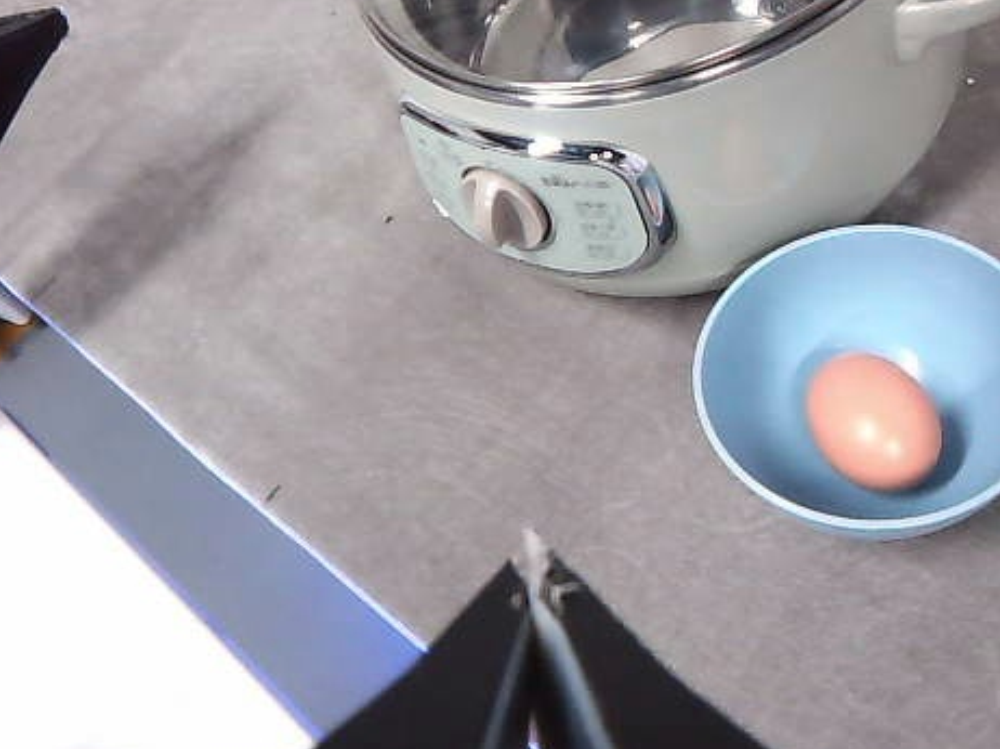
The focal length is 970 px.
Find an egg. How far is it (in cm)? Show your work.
Location: (877, 421)
Edge pixels: (818, 368), (928, 478)
Size in the image = √((928 - 818)² + (478 - 368)²) = 156 px
Physical size ≈ 5.5 cm
Distance = focal length × physical size / size in the image = 970 × 5.5 / 156 = 34.2 cm
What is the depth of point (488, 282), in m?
0.473
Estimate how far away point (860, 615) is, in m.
0.352
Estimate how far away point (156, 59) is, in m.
0.633
